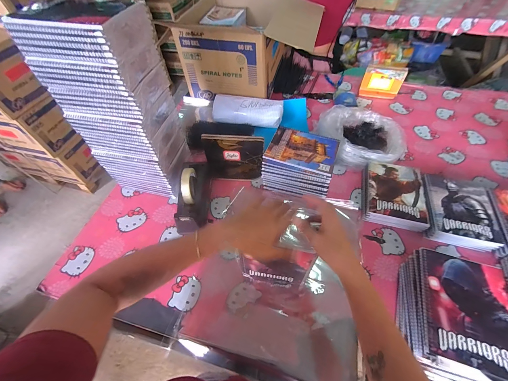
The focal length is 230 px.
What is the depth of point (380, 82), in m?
0.99
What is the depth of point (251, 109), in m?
0.90
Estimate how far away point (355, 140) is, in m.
0.78
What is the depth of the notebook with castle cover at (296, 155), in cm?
69.2
